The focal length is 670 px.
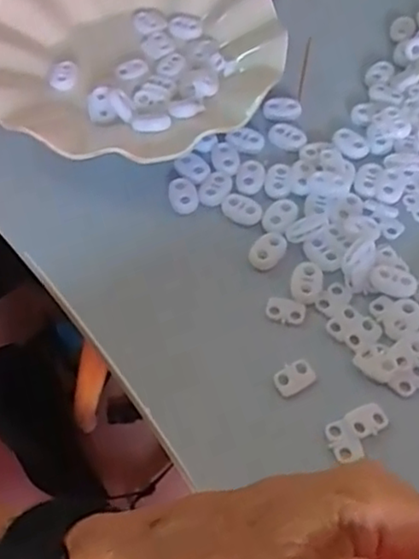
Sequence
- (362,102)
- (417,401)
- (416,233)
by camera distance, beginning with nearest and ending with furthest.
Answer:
(417,401), (416,233), (362,102)

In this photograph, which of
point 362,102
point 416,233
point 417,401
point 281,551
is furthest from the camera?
point 362,102

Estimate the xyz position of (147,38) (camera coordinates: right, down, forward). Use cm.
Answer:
(-3.9, -15.1, 41.2)

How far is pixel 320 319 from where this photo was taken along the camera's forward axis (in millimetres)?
314

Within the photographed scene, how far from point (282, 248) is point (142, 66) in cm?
14.9

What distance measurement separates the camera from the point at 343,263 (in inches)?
12.70

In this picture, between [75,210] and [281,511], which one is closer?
[281,511]

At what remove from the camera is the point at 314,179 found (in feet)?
1.136

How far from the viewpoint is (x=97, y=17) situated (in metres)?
0.432

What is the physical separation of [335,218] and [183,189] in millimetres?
80

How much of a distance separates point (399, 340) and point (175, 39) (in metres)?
0.232

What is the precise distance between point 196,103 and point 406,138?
0.382ft

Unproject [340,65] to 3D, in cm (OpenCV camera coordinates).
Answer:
(8.0, -13.1, 40.5)

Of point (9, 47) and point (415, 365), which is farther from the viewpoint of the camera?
point (9, 47)

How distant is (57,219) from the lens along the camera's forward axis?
35.8 cm

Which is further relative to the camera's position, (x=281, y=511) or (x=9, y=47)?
(x=9, y=47)

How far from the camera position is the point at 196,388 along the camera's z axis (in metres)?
0.452

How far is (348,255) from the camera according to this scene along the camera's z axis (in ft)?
1.052

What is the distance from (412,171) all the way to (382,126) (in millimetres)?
32

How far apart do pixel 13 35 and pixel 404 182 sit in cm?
24.9

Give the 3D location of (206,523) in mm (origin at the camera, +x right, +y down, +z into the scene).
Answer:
(-1, 71, 196)

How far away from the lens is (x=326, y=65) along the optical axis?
0.406 m

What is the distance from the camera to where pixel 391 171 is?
0.355 m
